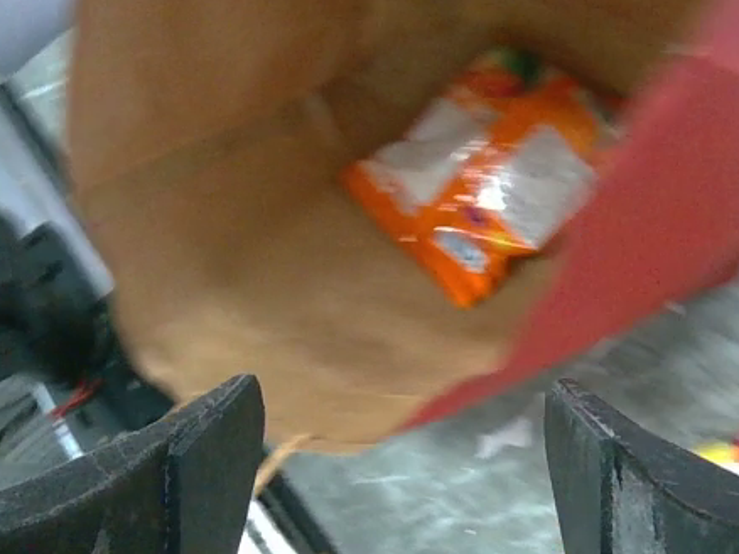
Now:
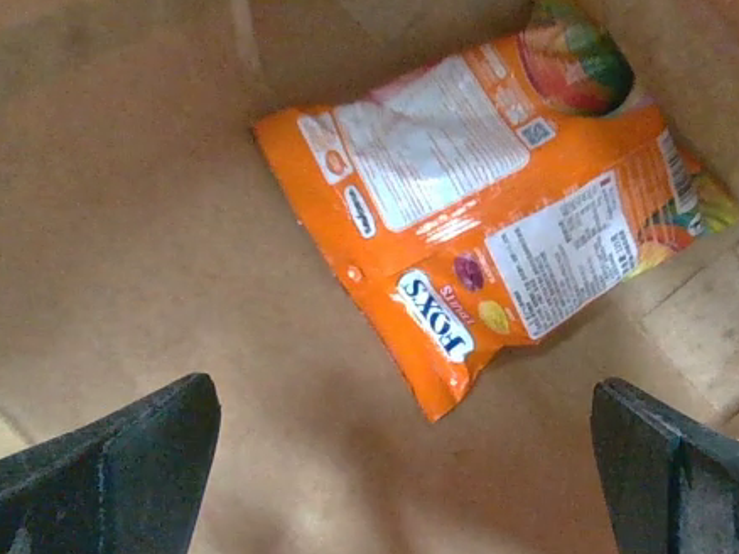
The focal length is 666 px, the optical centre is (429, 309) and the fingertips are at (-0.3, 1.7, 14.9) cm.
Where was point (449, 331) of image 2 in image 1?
[471, 255]
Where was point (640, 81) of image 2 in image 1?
[552, 65]
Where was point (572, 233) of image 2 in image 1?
[536, 172]
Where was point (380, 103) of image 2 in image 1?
[407, 139]
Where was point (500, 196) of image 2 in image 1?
[481, 163]
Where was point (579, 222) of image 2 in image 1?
[537, 163]
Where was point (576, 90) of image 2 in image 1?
[507, 85]
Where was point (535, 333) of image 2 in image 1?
[532, 243]
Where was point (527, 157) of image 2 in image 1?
[491, 135]
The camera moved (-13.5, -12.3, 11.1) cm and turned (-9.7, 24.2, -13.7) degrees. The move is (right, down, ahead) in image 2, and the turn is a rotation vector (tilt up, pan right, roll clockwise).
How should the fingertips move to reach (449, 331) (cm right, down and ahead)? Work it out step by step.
In image 1: (471, 255)
Lens distortion: small
Without the rotation = (471, 255) rotated by (9.7, -24.2, 13.7) degrees = (206, 108)
Shift in x = 206 - 449 = -243 px
Pixels from centre = 206 - 429 = -223 px
Depth = (focal length × move right - pixels from centre × move ahead) / shift = (666 × (-13.5) - (-223) × 11.1) / (-243) = (-8991 - (-2475.3)) / (-243) = -6515.7 / (-243) = 26.8 cm
Right of the camera = (x - centre x) × depth / focal length = (449 - 429) × 26.8 / 666 = 0.8 cm
Down from the camera = (y - centre y) × depth / focal length = (331 - 309) × 26.8 / 666 = 0.9 cm
Offset = (right, down, depth) - fingertips = (0.8, 0.9, 26.8) - (-0.3, 1.7, 14.9) = (1.1, -0.8, 11.9) cm
Between the fingers? no
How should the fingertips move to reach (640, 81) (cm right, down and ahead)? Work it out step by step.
In image 1: (552, 65)
Lens distortion: small
Without the rotation = (552, 65) rotated by (9.7, -24.2, 13.7) degrees = (341, -66)
Shift in x = 341 - 640 = -299 px
Pixels from centre = 341 - 429 = -88 px
Depth = (focal length × move right - pixels from centre × move ahead) / shift = (666 × (-13.5) - (-88) × 11.1) / (-299) = (-8991 - (-976.8)) / (-299) = -8014.2 / (-299) = 26.8 cm
Right of the camera = (x - centre x) × depth / focal length = (640 - 429) × 26.8 / 666 = 8.5 cm
Down from the camera = (y - centre y) × depth / focal length = (81 - 309) × 26.8 / 666 = -9.2 cm
Offset = (right, down, depth) - fingertips = (8.5, -9.2, 26.8) - (-0.3, 1.7, 14.9) = (8.8, -10.9, 11.9) cm
Between the fingers? no
